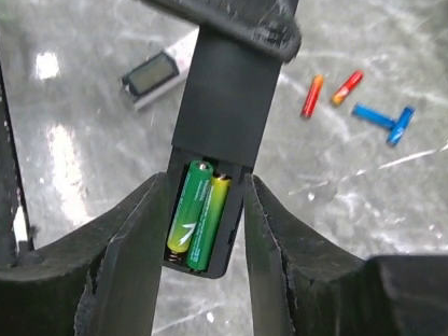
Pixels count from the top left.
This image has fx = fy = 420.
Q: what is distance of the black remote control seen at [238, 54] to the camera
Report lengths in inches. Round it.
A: 7 in
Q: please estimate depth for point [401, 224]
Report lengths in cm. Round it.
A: 41 cm
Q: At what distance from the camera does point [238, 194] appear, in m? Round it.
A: 0.19 m
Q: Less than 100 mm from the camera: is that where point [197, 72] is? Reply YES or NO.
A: NO
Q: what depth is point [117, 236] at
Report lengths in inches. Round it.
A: 4 in
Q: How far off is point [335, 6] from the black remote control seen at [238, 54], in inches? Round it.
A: 12 in
